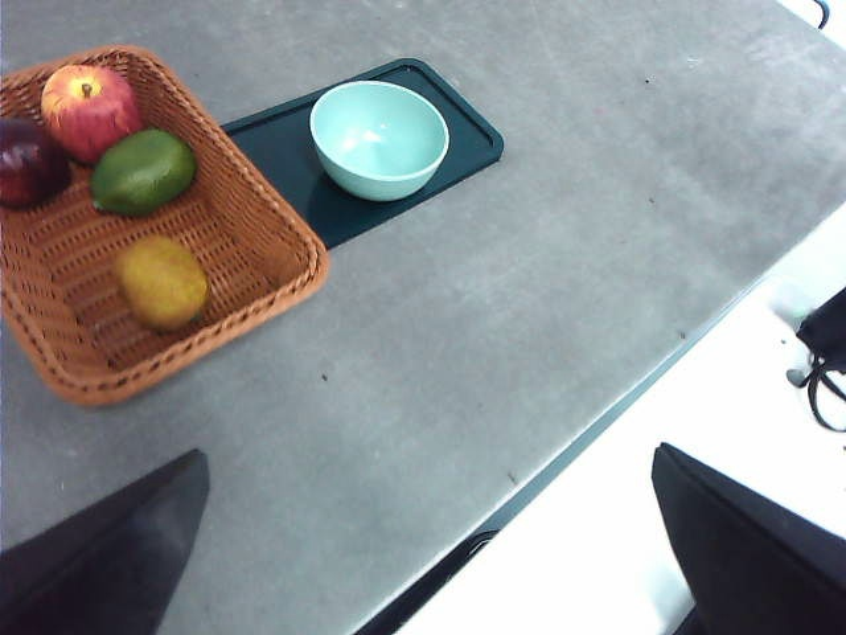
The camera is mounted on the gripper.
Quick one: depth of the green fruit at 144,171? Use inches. 17.6 inches
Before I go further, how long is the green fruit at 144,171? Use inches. 3.2 inches
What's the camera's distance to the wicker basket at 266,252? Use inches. 18.3 inches
